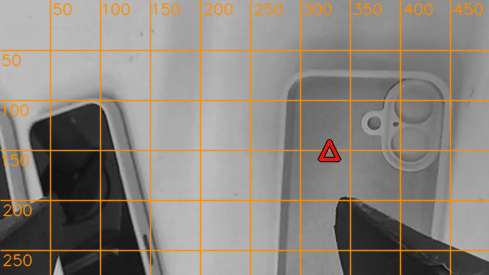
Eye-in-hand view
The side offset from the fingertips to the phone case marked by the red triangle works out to 2.5 in to the right.
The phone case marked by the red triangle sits 9.2 in from the camera.
